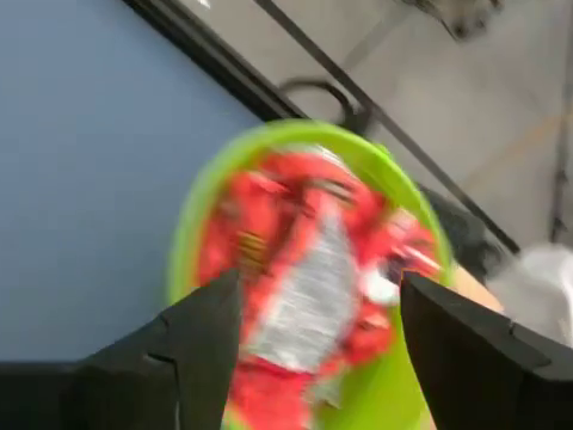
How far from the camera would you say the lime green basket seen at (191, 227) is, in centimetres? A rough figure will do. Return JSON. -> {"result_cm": 14}
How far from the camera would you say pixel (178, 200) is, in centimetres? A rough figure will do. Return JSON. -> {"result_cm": 26}
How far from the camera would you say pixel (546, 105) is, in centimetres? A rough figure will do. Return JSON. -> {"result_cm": 273}
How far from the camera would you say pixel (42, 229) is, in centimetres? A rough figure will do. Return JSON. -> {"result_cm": 21}
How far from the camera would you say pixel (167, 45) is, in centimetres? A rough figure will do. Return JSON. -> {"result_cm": 28}
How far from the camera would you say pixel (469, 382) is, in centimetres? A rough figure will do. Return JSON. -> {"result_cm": 7}
